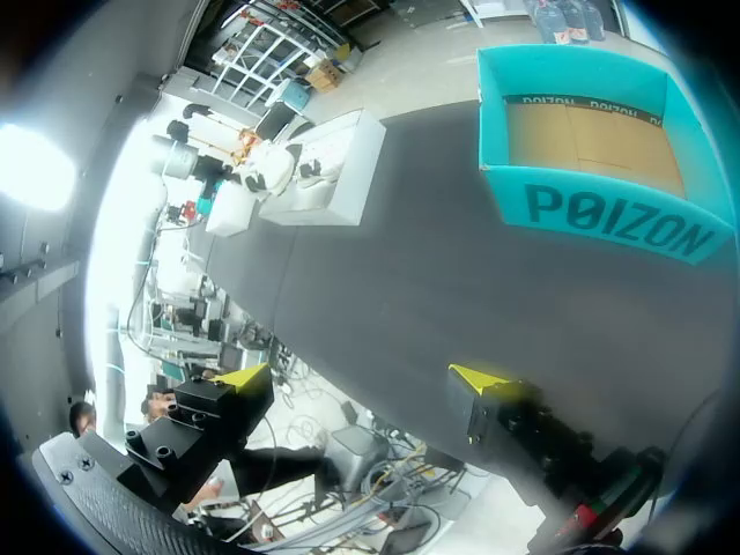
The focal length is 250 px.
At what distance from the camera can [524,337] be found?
0.966 feet

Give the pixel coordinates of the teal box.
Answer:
(590, 152)

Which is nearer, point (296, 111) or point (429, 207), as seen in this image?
point (429, 207)

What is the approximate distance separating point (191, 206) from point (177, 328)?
6.562 feet

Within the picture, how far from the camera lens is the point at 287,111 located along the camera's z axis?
4.296ft

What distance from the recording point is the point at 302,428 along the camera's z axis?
5.412 ft

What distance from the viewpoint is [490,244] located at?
355 millimetres

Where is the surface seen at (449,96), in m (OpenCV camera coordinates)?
(0.640, -1.343, 1.344)

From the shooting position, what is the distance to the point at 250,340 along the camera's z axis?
2081 mm

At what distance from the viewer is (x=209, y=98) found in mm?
2863

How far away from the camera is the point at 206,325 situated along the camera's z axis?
287.4 centimetres

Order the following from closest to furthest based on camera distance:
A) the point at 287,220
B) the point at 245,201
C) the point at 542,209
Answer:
1. the point at 542,209
2. the point at 287,220
3. the point at 245,201

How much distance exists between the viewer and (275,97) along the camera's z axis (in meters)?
2.621

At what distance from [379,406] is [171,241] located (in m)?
4.265

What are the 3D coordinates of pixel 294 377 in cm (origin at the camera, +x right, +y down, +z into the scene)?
(-55.1, 79.7, 181.2)

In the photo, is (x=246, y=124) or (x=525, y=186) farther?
(x=246, y=124)

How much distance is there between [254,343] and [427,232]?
2031 mm

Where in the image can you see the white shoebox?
[337, 174]

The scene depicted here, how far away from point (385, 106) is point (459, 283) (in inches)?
80.47
